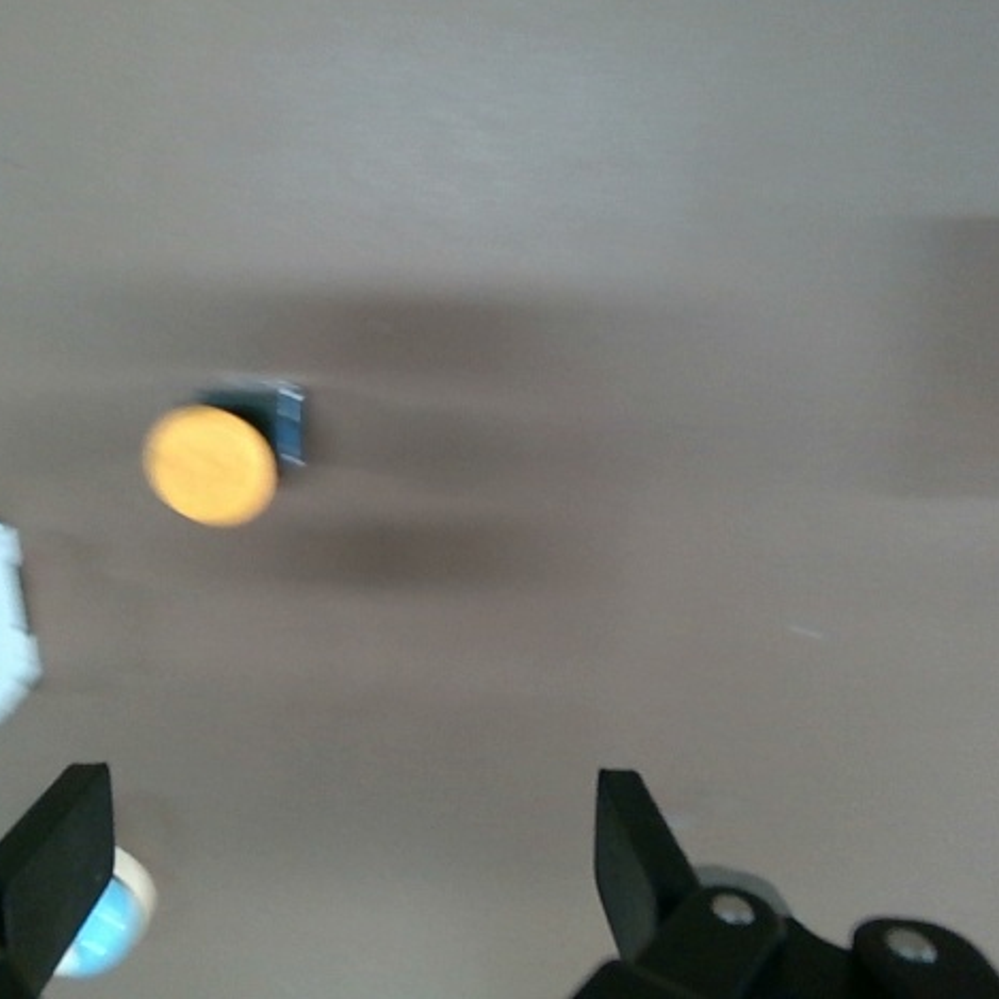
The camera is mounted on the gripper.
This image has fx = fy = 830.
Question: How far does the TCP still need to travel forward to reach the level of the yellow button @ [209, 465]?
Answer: 111 mm

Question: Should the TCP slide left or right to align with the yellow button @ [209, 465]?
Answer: Left

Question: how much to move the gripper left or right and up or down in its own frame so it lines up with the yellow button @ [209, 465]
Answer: Left 55 mm; up 56 mm

